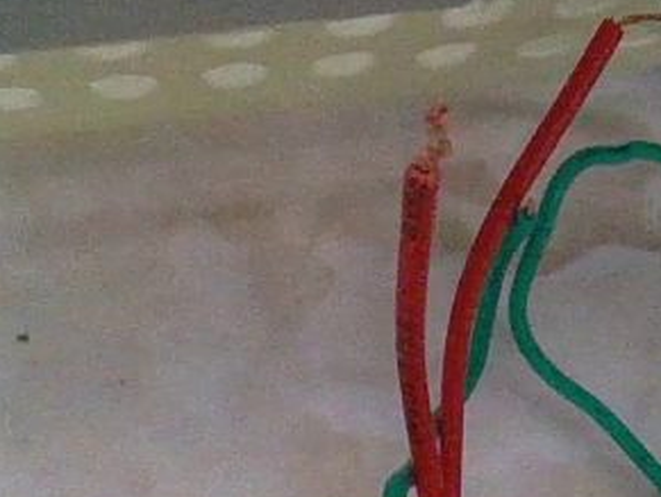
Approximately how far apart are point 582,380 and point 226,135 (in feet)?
0.224

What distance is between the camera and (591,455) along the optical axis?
138 millimetres

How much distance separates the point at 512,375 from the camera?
0.139 m

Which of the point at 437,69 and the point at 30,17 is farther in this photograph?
the point at 437,69

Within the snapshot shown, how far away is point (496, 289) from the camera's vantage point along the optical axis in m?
0.137

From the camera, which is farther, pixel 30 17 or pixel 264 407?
pixel 264 407

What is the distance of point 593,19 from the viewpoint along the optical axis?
11.7 cm

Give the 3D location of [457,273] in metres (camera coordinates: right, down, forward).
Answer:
(0.020, 0.004, 0.141)

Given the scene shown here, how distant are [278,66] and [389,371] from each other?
0.161ft

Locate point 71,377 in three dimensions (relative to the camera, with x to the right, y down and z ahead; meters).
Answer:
(-0.037, 0.019, 0.132)

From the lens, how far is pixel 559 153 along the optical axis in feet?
0.481

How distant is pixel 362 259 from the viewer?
140mm

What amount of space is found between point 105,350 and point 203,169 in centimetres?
3.1

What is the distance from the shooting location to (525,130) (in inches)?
5.77

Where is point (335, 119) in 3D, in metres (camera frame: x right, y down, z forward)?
(0.001, -0.021, 0.143)

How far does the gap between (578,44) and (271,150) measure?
0.049 metres

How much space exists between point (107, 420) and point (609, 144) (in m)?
0.091

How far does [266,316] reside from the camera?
0.136 metres

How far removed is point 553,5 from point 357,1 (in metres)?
0.050

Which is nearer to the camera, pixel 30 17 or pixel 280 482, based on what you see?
pixel 30 17

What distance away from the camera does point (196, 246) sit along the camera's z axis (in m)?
0.137
